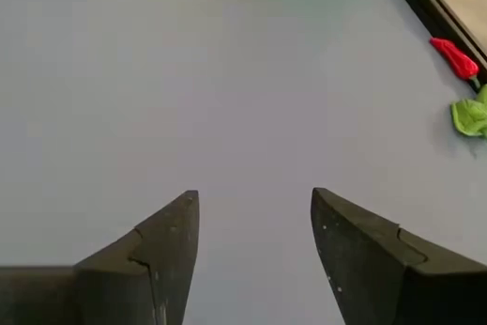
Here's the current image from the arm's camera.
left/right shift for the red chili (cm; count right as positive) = 21.9
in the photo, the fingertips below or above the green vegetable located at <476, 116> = below
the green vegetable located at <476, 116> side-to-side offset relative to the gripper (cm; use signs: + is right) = 19.8
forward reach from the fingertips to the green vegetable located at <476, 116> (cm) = 14.8
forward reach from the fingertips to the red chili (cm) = 20.0
